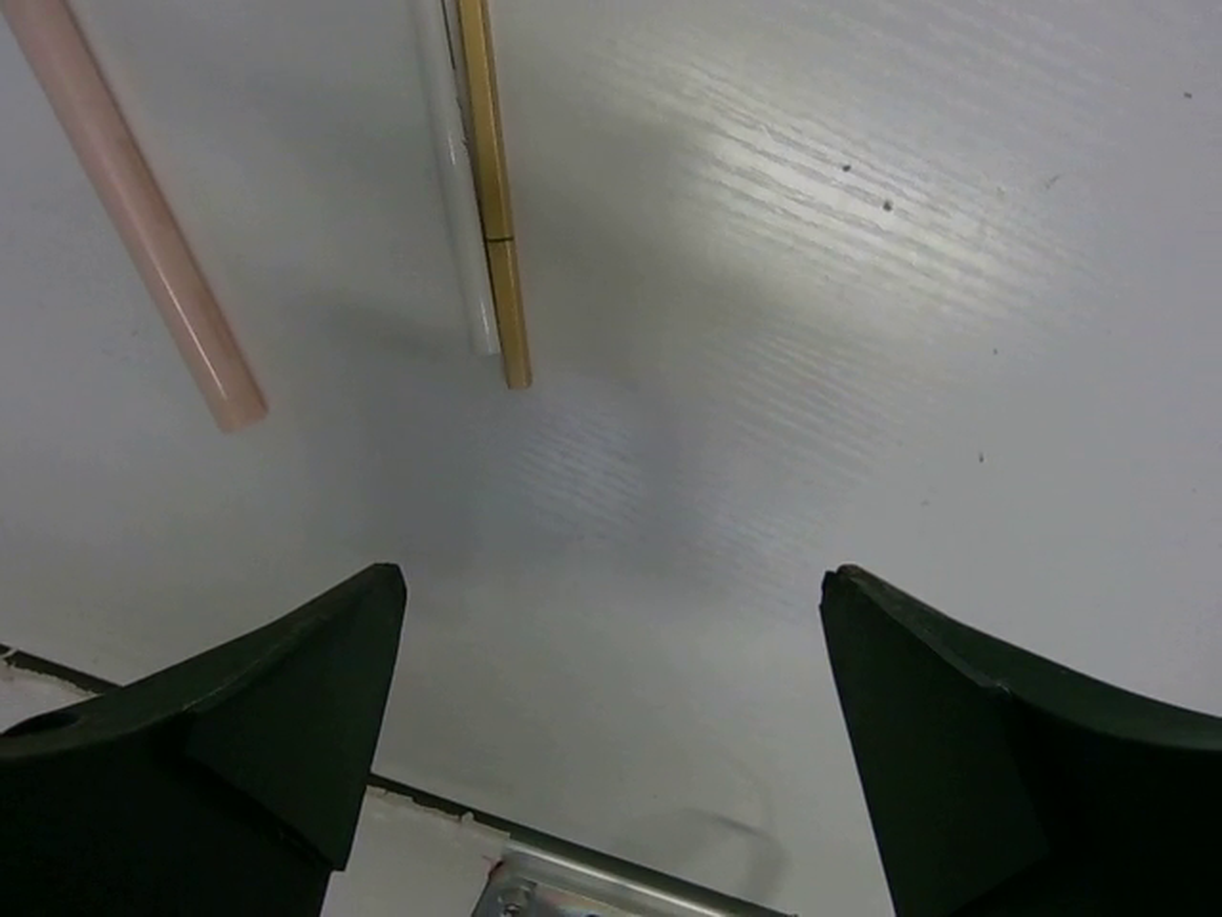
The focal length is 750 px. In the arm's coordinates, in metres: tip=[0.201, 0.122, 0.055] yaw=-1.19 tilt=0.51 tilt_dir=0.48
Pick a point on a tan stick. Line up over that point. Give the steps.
Tan stick: pixel (142, 228)
Going straight down, the gripper lands at: (626, 456)
Gap right in the image ≈ -0.128 m
Gap up in the image ≈ 0.064 m
Image right, in the arm's axes = (cos(yaw), sin(yaw)) = (cos(-1.19), sin(-1.19)) = (0.372, -0.928)
Image up, in the arm's axes = (-sin(yaw), cos(yaw)) = (0.928, 0.372)
Move = gap right * image right + gap up * image up = -0.128 * (0.372, -0.928) + 0.064 * (0.928, 0.372) = (0.012, 0.143) m
Target = tip + move = (0.201, 0.122) + (0.012, 0.143) = (0.213, 0.265) m
Distance to move = sqrt(0.012^2 + 0.143^2) = 0.144 m
Lined up before the move (within 0.02 m)? 0.144 >= 0.02, so no
